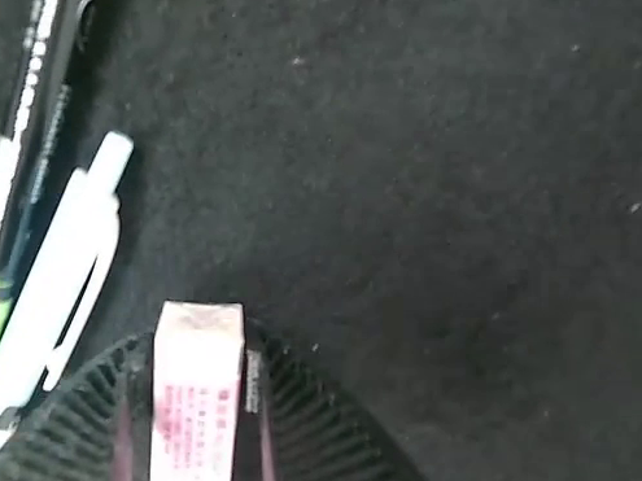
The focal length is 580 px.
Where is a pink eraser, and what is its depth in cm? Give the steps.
Location: (195, 446)
Edge pixels: (150, 439), (233, 445)
Size in pixels = √((233 − 150)² + (445 − 439)²) = 83 px
Physical size ≈ 1.8 cm
Depth = focal length × physical size / size in pixels = 580 × 1.8 / 83 = 12.6 cm
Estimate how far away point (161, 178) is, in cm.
11.9
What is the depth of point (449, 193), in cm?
12.1
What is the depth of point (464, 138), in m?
0.117
